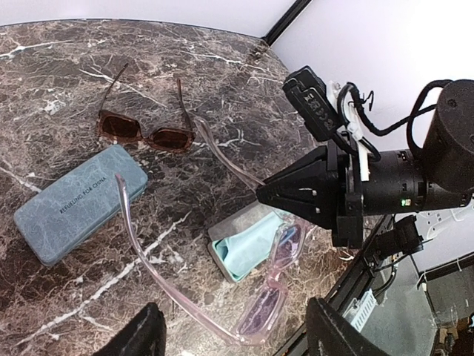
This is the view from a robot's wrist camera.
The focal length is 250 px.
Which direction, left or right, aligns the end effector with the blue-grey case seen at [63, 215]? Answer in a sentence.
Answer: With respect to the fingers, the blue-grey case is located on the left.
Estimate the left/right move needed to align the gripper with the light-blue cloth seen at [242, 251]. Answer in a sentence.
Answer: To line the gripper up with the light-blue cloth, it needs to move 1.3cm right.
What is the remaining forward travel for the fingers to reach the blue-grey case? Answer in a sentence.
Answer: In the gripper's forward direction, the gap from the tips to the blue-grey case measures 12.4cm.
How far should I advance the hand so its fingertips are level with the light-blue cloth? Answer in a sentence.
Answer: Looking down the gripper's axis, the fingertips are behind the light-blue cloth by 21.8cm.
